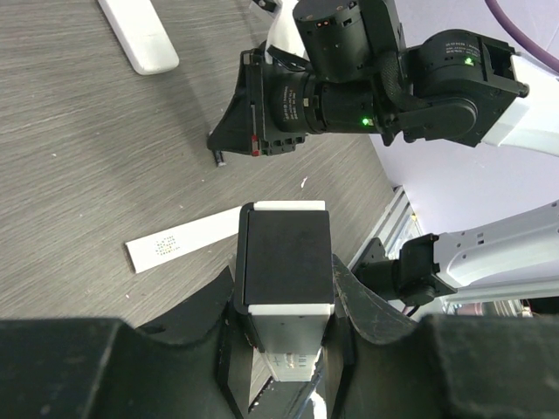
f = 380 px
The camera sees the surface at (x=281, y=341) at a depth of 10.4 cm.
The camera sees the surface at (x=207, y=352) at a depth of 6.1 cm.
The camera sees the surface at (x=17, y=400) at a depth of 3.1 cm.
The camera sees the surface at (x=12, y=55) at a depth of 30.6 cm.
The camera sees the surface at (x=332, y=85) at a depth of 31.8 cm.
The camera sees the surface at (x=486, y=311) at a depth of 92.1 cm.
